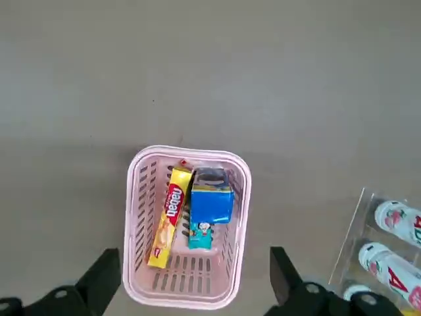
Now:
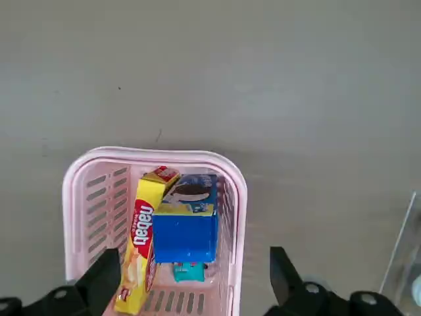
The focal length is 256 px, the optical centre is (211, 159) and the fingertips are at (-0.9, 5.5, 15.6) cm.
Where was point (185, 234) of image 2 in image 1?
[213, 204]
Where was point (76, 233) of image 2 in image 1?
[134, 203]
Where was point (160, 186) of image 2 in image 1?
[187, 175]
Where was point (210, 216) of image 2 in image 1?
[229, 193]
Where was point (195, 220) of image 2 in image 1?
[220, 195]
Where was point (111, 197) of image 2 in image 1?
[149, 182]
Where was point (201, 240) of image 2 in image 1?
[223, 208]
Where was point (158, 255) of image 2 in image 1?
[194, 217]
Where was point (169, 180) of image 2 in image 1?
[191, 171]
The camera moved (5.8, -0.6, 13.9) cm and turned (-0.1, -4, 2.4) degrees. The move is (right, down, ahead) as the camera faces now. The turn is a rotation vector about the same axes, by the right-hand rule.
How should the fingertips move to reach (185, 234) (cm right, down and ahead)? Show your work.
Match in image 1: (213, 204)
Lens distortion: small
Corrected for the turn = (213, 204) rotated by (0.1, 4, -2.4) degrees = (233, 203)
Shift in x = 233 - 185 = 48 px
Pixels from centre = 233 - 211 = 22 px
Depth = (focal length × move right - pixels from centre × move ahead) / shift = (256 × 5.8 - 22 × 13.9) / 48 = (1484.8 - 305.8) / 48 = 1179 / 48 = 24.6 cm
Right of the camera = (x - centre x) × depth / focal length = (185 - 211) × 24.6 / 256 = -2.5 cm
Down from the camera = (y - centre y) × depth / focal length = (234 - 159) × 24.6 / 256 = 7.2 cm
Offset = (right, down, depth) - fingertips = (-2.5, 7.2, 24.6) - (-0.9, 5.5, 15.6) = (-1.6, 1.7, 9.0) cm
Would the fingertips close on that exact spot? no
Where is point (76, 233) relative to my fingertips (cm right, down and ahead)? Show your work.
Match in image 1: (134, 203)
Lens distortion: small
Corrected for the turn = (134, 203) rotated by (0.1, 4, -2.4) degrees = (155, 205)
Shift in x = 155 - 76 = 79 px
Pixels from centre = 155 - 211 = -56 px
Depth = (focal length × move right - pixels from centre × move ahead) / shift = (256 × 5.8 - (-56) × 13.9) / 79 = (1484.8 - (-778.4)) / 79 = 2263.2 / 79 = 28.6 cm
Right of the camera ≈ -15.2 cm
Down from the camera ≈ 8.4 cm
Offset = (right, down, depth) - fingertips = (-15.2, 8.4, 28.6) - (-0.9, 5.5, 15.6) = (-14.3, 2.9, 13.0) cm
Would the fingertips close on that exact spot? no
